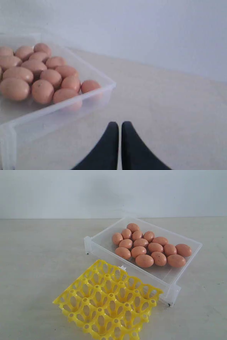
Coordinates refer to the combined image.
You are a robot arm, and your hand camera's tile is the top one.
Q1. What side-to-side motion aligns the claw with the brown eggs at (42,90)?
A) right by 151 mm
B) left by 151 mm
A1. B) left by 151 mm

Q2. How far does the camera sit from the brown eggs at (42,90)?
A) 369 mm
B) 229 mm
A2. A) 369 mm

